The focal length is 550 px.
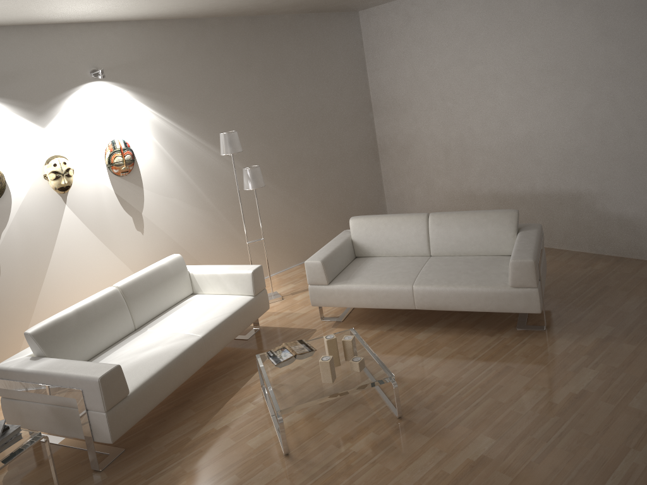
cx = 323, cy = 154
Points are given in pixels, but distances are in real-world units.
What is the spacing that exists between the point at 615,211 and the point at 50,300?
498 cm

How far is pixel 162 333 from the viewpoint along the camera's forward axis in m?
3.92

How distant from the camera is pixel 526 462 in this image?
2687 mm

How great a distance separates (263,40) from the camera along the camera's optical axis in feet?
19.6

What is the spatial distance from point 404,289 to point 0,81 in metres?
3.54

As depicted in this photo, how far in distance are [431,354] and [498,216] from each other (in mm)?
1263

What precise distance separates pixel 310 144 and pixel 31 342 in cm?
364

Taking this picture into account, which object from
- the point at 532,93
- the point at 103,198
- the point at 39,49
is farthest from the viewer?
the point at 532,93

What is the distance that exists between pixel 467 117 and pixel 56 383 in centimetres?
454

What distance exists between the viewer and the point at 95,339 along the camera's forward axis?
147 inches

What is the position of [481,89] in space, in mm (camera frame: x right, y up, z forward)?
(1664, 673, 5815)

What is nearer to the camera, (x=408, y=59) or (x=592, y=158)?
(x=592, y=158)

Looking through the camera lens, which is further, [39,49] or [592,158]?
[592,158]

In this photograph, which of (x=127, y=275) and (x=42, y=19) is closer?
(x=42, y=19)

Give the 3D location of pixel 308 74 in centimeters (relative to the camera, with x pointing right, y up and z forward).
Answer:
(-17, 92, 639)

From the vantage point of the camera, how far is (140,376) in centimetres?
335

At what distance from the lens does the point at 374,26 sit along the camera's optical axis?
266 inches

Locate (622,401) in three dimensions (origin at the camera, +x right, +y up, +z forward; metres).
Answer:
(1.64, -1.36, 3.03)

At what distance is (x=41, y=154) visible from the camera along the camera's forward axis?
4.56 metres

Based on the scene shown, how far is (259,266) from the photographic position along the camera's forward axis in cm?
453

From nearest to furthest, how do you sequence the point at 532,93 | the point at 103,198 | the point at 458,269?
the point at 458,269 → the point at 103,198 → the point at 532,93

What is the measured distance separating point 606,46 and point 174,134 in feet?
13.1

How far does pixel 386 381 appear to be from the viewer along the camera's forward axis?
317cm
